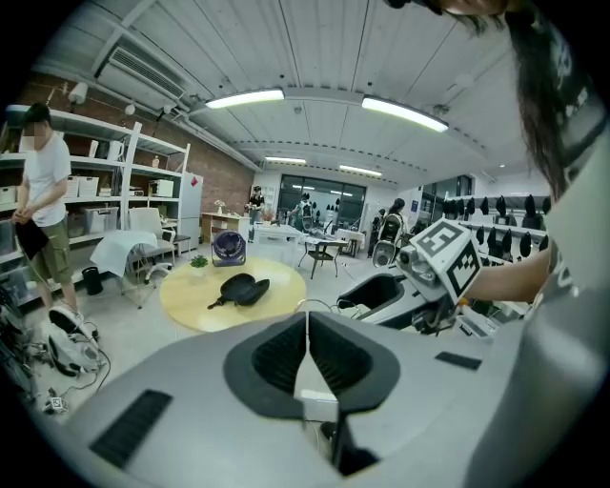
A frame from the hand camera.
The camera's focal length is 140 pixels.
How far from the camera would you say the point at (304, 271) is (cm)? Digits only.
260.8
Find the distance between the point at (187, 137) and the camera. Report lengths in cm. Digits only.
209.4
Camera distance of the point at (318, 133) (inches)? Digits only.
107.5
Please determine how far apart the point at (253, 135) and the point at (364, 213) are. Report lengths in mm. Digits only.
4168
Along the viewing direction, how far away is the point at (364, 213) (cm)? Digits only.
473.1
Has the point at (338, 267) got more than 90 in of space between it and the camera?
yes
